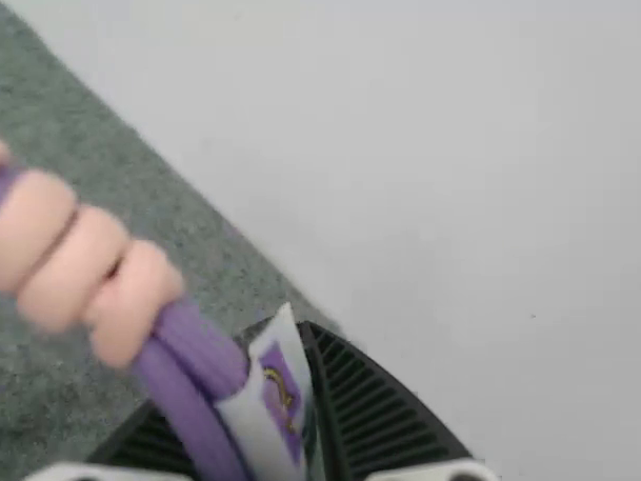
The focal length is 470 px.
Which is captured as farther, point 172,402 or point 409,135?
point 409,135

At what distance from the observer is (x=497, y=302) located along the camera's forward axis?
12.93 inches

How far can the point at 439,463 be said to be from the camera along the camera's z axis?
7.8cm

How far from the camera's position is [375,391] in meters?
0.10

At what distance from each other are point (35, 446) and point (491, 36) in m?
0.31

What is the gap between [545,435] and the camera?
0.37 metres

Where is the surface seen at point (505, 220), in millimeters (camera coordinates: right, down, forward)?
(117, -13, 299)

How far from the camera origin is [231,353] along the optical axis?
7.8cm

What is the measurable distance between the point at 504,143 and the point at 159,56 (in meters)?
0.23

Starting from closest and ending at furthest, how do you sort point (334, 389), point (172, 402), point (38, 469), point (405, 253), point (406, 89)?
point (172, 402), point (334, 389), point (38, 469), point (406, 89), point (405, 253)

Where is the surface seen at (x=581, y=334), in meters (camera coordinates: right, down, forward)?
(0.175, 0.063, 0.318)

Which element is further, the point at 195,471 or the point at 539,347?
the point at 539,347

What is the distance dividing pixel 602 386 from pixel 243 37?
338 millimetres

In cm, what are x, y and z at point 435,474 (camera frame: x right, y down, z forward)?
(1.8, 3.7, 7.6)

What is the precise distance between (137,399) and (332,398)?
204 mm

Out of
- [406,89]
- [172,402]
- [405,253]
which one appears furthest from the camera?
[405,253]

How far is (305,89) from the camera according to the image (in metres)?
0.30

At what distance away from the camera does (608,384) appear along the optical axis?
0.33m

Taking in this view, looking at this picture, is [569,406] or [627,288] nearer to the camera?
[627,288]

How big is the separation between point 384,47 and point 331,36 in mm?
33

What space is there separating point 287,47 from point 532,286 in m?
0.22

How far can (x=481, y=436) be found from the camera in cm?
39.5

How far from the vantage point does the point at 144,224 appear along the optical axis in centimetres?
32.1
